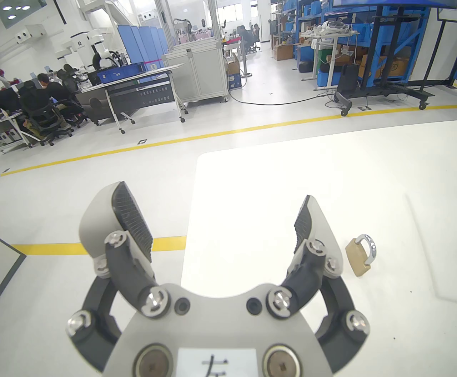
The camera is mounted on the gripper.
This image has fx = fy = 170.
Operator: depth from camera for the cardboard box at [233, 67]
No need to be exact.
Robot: 134 inches.
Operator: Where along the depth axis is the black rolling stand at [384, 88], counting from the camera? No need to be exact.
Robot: 78 inches.
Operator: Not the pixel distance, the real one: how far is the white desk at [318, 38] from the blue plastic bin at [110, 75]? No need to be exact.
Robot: 119 inches.
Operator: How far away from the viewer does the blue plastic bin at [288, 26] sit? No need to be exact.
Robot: 201 inches.
